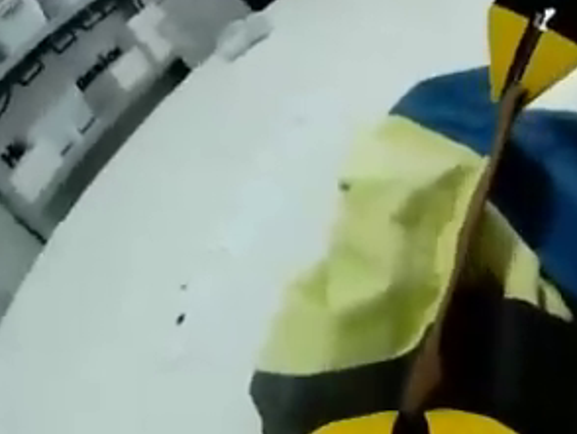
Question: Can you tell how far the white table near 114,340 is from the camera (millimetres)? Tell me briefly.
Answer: Estimated at 346 millimeters.

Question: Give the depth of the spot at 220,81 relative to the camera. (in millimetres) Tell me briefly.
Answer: Close to 745 millimeters.

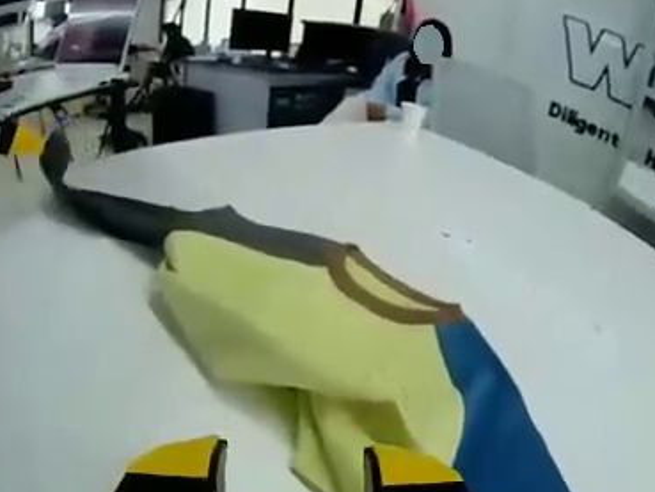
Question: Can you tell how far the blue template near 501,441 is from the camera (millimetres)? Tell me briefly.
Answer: Estimated at 214 millimeters.

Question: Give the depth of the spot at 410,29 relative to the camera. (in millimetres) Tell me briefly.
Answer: Close to 2276 millimeters.

